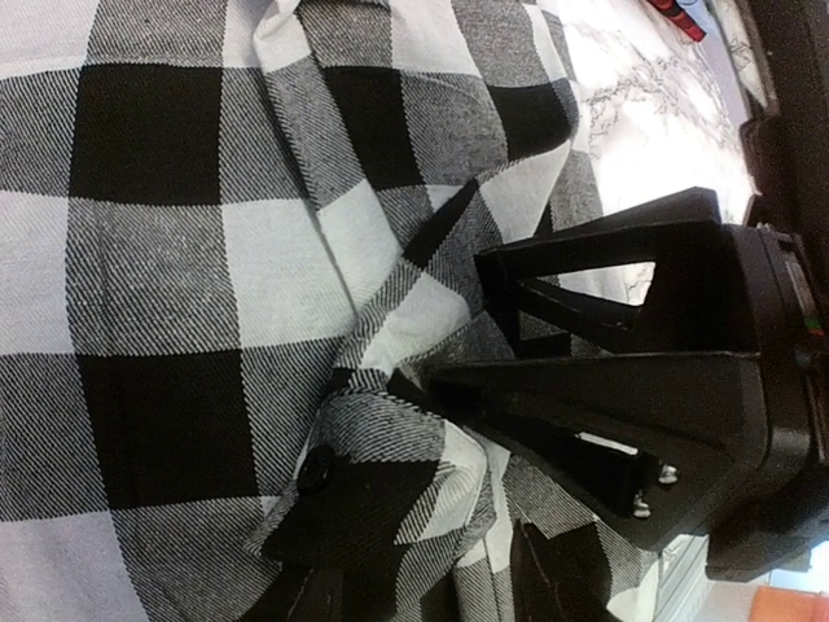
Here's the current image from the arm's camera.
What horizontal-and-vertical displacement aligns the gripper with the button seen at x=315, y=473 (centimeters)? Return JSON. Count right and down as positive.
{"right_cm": -2.6, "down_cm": -1.5}

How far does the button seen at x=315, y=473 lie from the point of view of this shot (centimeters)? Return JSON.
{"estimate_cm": 9.4}

